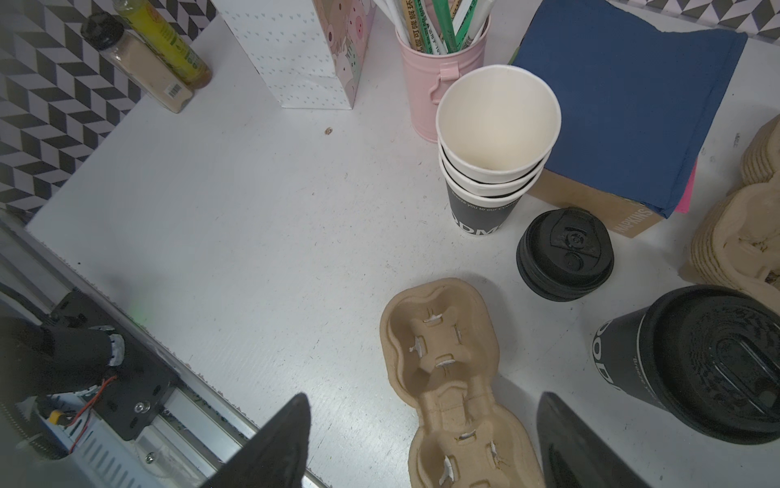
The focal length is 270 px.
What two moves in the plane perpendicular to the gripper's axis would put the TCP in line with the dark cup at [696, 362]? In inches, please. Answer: right by 6.7in / down by 1.6in
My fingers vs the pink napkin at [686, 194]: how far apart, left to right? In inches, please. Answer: right by 10.7in
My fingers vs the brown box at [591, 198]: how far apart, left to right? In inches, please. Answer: right by 7.2in
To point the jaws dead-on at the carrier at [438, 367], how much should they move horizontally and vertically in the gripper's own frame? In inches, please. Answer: right by 1.1in / down by 5.0in
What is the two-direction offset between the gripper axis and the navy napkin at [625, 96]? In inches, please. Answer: right by 8.9in / up by 3.8in
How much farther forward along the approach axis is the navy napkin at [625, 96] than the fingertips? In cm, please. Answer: 26.4cm
